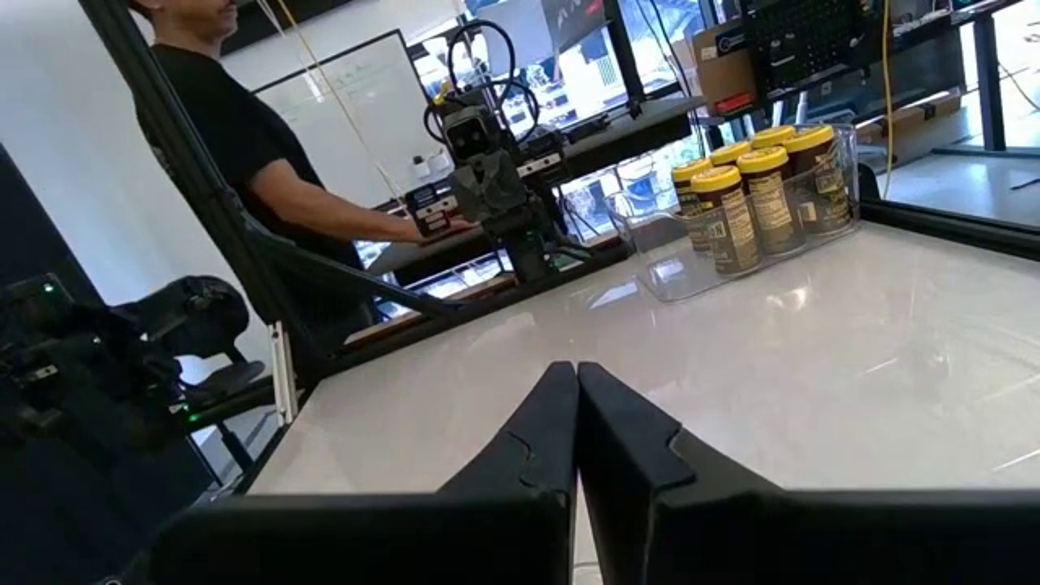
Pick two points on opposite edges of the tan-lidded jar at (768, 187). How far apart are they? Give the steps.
Physical size ≈ 11.1 cm
Endpoints: (760, 150), (783, 254)
Apparent size = sqrt((783 - 760)^2 + (254 - 150)^2) = 107 px
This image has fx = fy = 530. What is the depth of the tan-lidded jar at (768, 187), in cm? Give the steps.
Depth = focal length * physical size / apparent size = 530 * 11.1 / 107 = 55.0 cm
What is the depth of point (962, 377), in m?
0.32
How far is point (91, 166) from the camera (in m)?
2.91
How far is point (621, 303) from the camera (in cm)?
62.8
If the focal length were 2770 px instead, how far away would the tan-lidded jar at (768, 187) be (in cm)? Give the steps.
Depth = focal length * physical size / apparent size = 2770 * 11.1 / 107 = 287.4 cm
